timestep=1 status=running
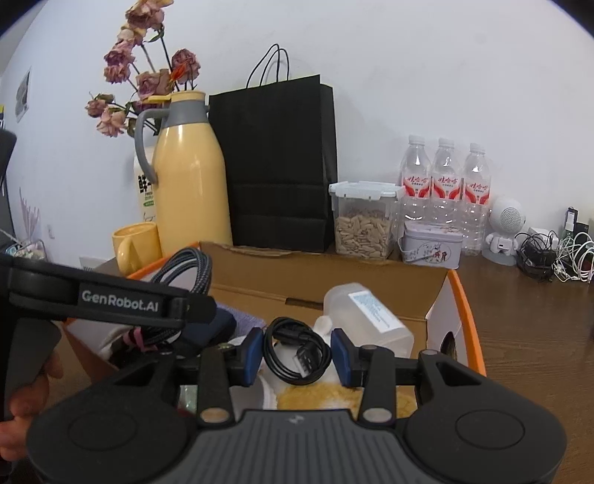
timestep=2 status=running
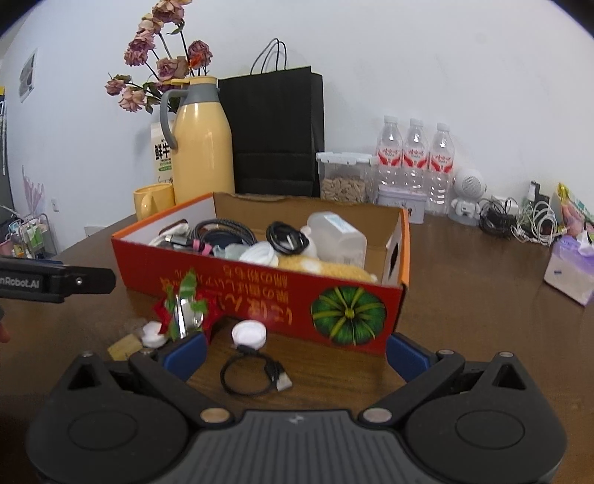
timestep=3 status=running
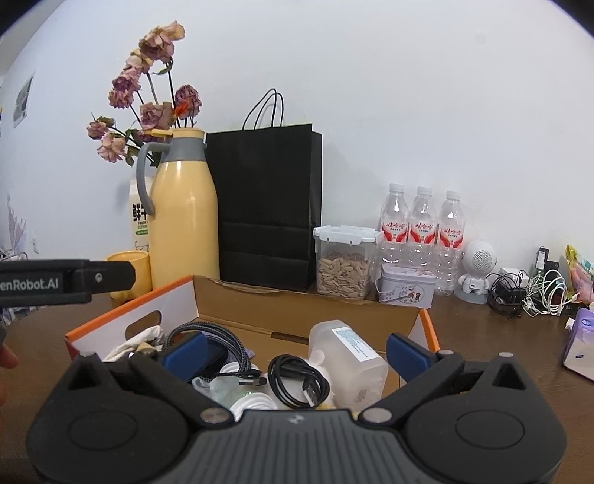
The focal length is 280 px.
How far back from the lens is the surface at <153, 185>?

The z-distance from the camera to the surface at <153, 185> is 42.5 centimetres.

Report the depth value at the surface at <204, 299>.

The depth of the surface at <204, 299> is 39.5 centimetres.

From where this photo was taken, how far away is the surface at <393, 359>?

From the lens, the surface at <393, 359> is about 12.3 centimetres away.

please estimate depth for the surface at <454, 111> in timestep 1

The surface at <454, 111> in timestep 1 appears at a camera distance of 42.0 centimetres.

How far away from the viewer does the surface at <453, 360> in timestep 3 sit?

The surface at <453, 360> in timestep 3 is at a depth of 7.9 centimetres.

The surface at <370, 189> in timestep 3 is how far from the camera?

The camera is separated from the surface at <370, 189> in timestep 3 by 57.5 centimetres.

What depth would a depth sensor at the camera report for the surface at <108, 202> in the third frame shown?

The surface at <108, 202> in the third frame shown lies at roughly 78.8 centimetres from the camera.

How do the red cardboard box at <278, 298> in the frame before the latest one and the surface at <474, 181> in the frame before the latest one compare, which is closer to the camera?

For the red cardboard box at <278, 298> in the frame before the latest one versus the surface at <474, 181> in the frame before the latest one, closer to the camera is the red cardboard box at <278, 298> in the frame before the latest one.

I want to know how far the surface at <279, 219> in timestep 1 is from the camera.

The distance from the camera to the surface at <279, 219> in timestep 1 comes out to 51.7 centimetres.

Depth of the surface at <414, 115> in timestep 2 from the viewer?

The surface at <414, 115> in timestep 2 appears at a camera distance of 54.3 centimetres.

